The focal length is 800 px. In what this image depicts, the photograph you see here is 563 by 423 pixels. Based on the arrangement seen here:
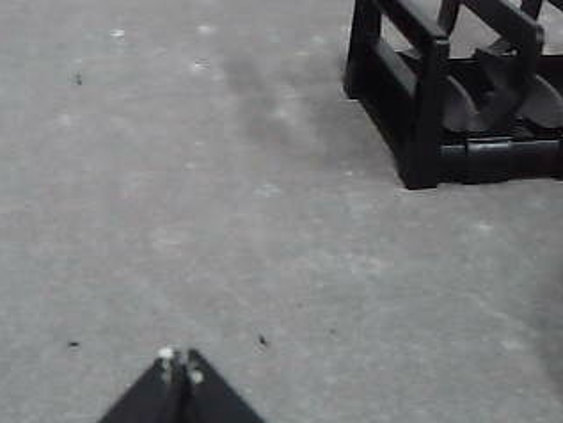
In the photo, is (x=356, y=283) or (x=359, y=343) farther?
(x=356, y=283)

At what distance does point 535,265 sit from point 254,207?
0.417ft

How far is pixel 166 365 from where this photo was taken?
0.123m

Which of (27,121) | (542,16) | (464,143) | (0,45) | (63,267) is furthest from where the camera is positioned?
(542,16)

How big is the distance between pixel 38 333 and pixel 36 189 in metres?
0.106

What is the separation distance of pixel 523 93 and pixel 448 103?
0.035 meters

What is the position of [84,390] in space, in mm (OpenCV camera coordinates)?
(-70, 64, 283)

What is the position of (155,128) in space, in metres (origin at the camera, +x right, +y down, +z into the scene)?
(-0.071, -0.047, 0.450)

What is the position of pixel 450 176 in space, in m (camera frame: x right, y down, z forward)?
(0.084, -0.017, 0.421)

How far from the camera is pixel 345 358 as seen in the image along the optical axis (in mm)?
310

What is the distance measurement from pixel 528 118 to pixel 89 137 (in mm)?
233

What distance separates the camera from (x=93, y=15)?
59.1 centimetres

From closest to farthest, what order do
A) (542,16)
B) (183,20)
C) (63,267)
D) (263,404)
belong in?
(263,404), (63,267), (183,20), (542,16)

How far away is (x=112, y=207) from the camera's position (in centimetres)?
38.1

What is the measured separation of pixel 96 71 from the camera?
0.509m

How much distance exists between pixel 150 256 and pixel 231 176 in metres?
0.080

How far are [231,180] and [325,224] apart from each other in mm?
57

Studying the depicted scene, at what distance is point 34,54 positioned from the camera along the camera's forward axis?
524mm

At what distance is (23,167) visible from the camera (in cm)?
40.3

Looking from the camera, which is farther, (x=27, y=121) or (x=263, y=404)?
(x=27, y=121)

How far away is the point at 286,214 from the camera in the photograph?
38.9 centimetres

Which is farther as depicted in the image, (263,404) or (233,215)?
(233,215)

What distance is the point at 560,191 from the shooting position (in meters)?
0.426
